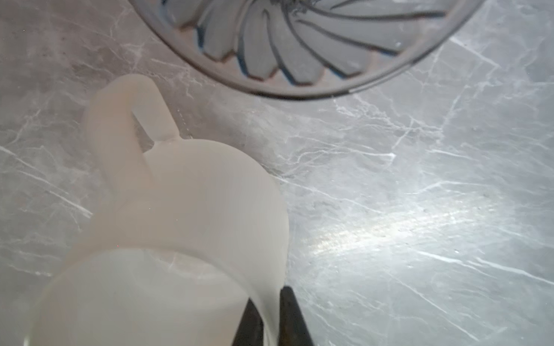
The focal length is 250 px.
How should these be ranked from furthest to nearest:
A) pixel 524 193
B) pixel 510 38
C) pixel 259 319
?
pixel 524 193 → pixel 510 38 → pixel 259 319

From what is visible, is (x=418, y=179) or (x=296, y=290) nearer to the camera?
(x=418, y=179)

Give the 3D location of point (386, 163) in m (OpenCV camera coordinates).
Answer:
(0.068, -0.006, 0.159)

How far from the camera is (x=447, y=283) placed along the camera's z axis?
0.598 feet

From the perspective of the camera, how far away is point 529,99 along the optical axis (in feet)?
0.470

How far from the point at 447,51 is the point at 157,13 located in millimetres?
147

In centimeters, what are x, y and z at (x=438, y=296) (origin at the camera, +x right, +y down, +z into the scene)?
(11.4, 8.1, 18.6)

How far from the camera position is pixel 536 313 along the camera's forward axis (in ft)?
0.609

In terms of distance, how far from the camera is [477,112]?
5.78 inches

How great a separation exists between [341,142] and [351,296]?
0.355 feet

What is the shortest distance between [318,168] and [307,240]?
0.049m

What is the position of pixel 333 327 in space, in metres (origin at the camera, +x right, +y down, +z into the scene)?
(0.043, 0.109, 0.200)

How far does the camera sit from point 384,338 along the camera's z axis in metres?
0.200

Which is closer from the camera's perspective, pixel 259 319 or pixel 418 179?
pixel 259 319

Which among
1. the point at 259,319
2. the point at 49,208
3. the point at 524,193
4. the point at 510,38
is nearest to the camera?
the point at 259,319

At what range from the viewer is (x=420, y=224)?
0.558 feet

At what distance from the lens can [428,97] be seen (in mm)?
146

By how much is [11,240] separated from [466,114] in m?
0.331

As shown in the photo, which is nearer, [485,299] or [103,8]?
[103,8]

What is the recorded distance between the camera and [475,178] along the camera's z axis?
15.8 cm

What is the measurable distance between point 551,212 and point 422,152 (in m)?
0.089

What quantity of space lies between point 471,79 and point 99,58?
21.9 centimetres

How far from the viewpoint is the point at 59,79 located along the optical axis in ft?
0.505
